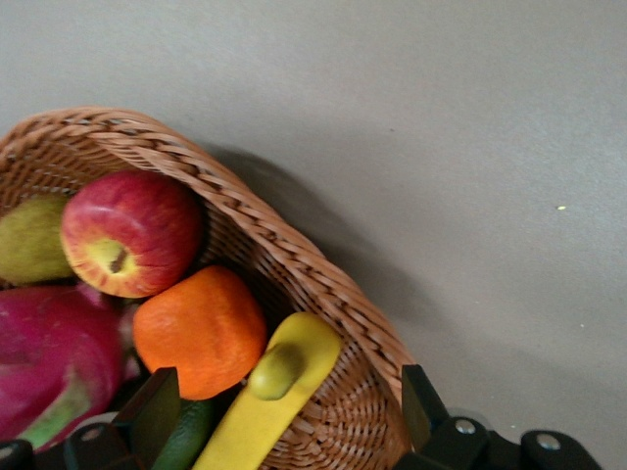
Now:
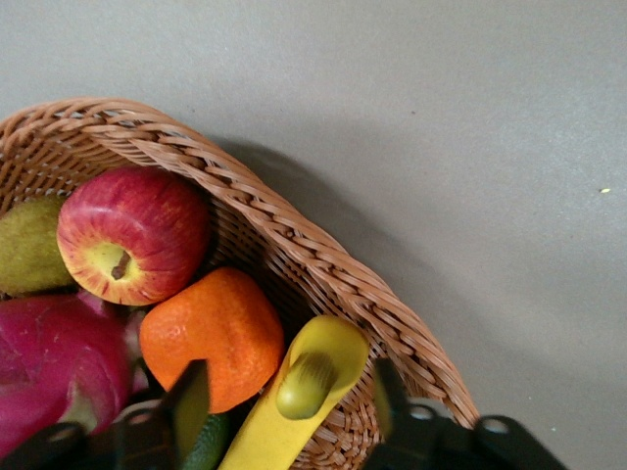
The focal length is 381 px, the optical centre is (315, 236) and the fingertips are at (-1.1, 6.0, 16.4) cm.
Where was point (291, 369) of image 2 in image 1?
[265, 357]
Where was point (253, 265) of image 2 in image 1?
[241, 265]
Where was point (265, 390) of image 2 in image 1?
[247, 380]
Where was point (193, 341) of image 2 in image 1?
[181, 331]
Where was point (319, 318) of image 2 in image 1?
[297, 314]
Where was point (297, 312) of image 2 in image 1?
[280, 310]
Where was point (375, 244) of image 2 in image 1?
[355, 249]
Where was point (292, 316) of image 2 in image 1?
[276, 313]
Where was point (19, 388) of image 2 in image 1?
[21, 368]
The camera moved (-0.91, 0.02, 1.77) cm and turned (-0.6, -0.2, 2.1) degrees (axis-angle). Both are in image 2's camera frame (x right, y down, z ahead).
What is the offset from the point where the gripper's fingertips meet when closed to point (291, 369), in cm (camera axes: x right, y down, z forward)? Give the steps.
In image 1: (265, 357)
Lens distortion: small
With the camera's turn undone = (265, 357) rotated by (0.6, 0.2, -2.1) degrees = (271, 354)
Disparity in x = 271 − 291 = -20 px
Pixels from centre = 271 − 315 = -44 px
Depth = (focal length × move right − pixels from centre × move ahead) ÷ disparity = (381 × (-0.91) − (-44) × 1.77) ÷ (-20) = (-346.71 − (-77.88)) ÷ (-20) = -268.83 ÷ (-20) = 13.4 cm
Right of the camera = (x − centre x) × depth ÷ focal length = (291 − 315) × 13.4 ÷ 381 = -0.8 cm
Down from the camera = (y − centre y) × depth ÷ focal length = (369 − 236) × 13.4 ÷ 381 = 4.7 cm
From the fingertips = (right, down, depth) − fingertips = (-0.8, 4.7, 13.4) − (-1.1, 6.0, 16.4) = (0.3, -1.3, -3.0) cm
Between the fingers? maybe
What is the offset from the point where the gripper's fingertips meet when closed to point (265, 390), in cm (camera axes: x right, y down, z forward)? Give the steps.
In image 1: (247, 380)
Lens distortion: small
With the camera's turn undone = (247, 380) rotated by (0.6, 0.2, -2.1) degrees = (254, 378)
Disparity in y = 378 − 390 = -12 px
Pixels from centre = 378 − 236 = 142 px
Depth = (focal length × move down − pixels from centre × move ahead) ÷ disparity = (381 × 0.02 − 142 × 1.77) ÷ (-12) = (7.62 − 251.34) ÷ (-12) = -243.72 ÷ (-12) = 20.3 cm
Right of the camera = (x − centre x) × depth ÷ focal length = (265 − 315) × 20.3 ÷ 381 = -2.7 cm
Down from the camera = (y − centre y) × depth ÷ focal length = (390 − 236) × 20.3 ÷ 381 = 8.2 cm
From the fingertips = (right, down, depth) − fingertips = (-2.7, 8.2, 20.3) − (-1.1, 6.0, 16.4) = (-1.6, 2.2, 3.9) cm
Between the fingers? no
